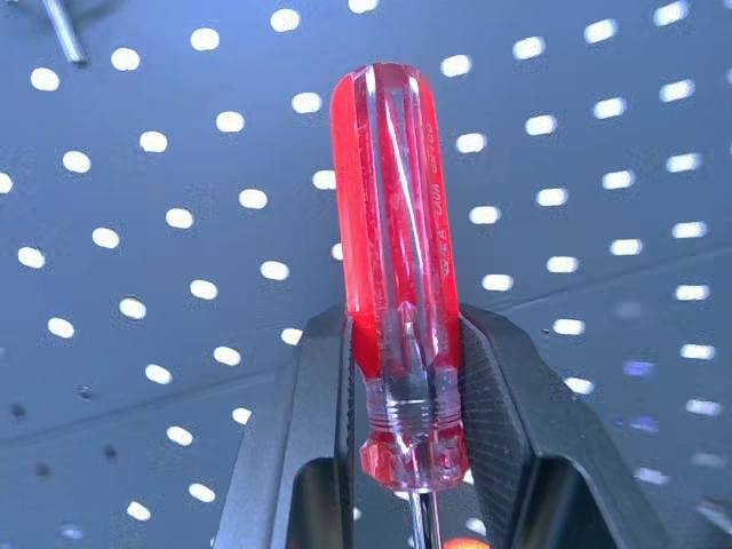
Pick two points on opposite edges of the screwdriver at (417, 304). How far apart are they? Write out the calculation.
Real size ≈ 2.2 cm
Opposite edges: (348, 311), (457, 301)
Size in pixels = √((457 − 348)² + (311 − 301)²) = 109 px
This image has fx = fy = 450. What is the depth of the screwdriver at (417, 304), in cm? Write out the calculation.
Depth = focal length × real size ÷ size in pixels = 450 × 2.2 ÷ 109 = 9.1 cm
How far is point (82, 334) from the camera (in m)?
0.142
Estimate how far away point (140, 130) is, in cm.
13.2
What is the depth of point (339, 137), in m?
0.094
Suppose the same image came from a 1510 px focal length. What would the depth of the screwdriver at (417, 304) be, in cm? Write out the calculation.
Depth = focal length × real size ÷ size in pixels = 1510 × 2.2 ÷ 109 = 30.5 cm
